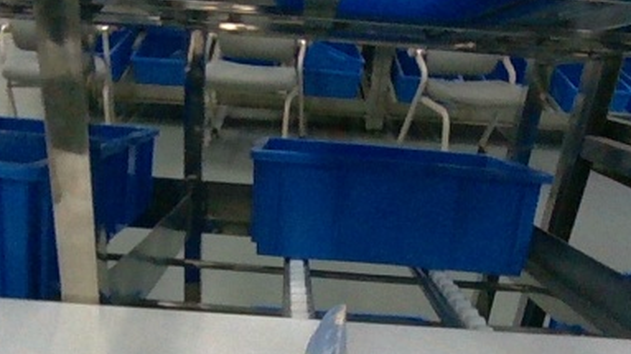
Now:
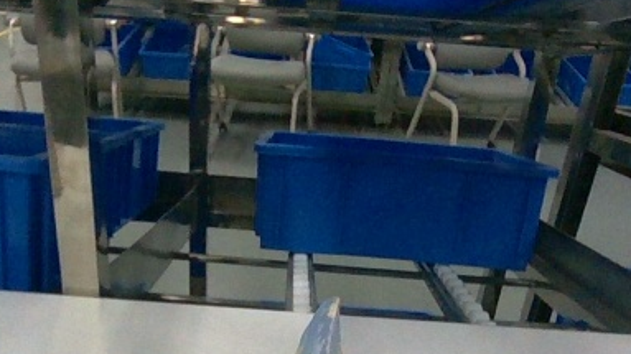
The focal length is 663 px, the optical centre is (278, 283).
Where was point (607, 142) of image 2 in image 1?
[599, 148]
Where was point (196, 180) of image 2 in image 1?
[191, 186]
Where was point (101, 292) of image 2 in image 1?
[100, 299]
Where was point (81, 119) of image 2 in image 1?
[82, 126]
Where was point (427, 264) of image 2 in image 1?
[422, 269]
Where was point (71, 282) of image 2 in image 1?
[71, 289]
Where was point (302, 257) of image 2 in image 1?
[298, 263]
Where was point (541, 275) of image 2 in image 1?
[535, 280]
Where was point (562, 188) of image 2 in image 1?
[555, 194]
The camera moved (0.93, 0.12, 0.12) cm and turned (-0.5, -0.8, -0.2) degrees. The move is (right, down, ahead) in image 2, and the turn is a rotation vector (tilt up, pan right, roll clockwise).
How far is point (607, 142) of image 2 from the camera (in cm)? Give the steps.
Same point in image 1: (599, 148)
Lens distortion: small
Corrected for the turn = (599, 148) rotated by (0.5, 0.8, 0.2) degrees = (612, 142)
Parallax in x = 612 − 607 = 5 px, too small to triangulate
Depth ≈ 118.0 cm
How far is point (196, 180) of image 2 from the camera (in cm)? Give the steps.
Same point in image 1: (191, 186)
Lens distortion: small
Corrected for the turn = (191, 186) rotated by (0.5, 0.8, 0.2) degrees = (201, 180)
Parallax in x = 201 − 196 = 5 px, too small to triangulate
Depth ≈ 132.9 cm
